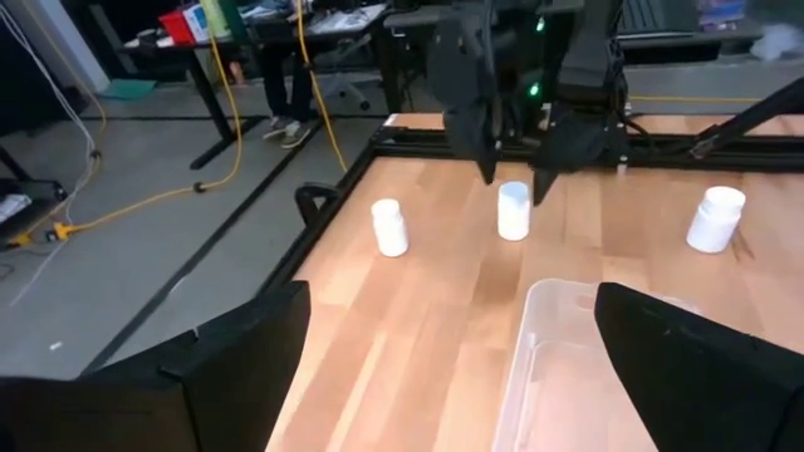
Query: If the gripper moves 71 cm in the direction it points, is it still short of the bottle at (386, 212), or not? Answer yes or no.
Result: No.
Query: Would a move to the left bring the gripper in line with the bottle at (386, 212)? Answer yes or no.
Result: Yes.
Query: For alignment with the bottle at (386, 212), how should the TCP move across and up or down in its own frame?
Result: 3.6 cm to the left; 10.0 cm down.
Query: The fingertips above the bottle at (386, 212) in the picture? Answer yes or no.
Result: No.
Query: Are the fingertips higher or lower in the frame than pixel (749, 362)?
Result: Higher.
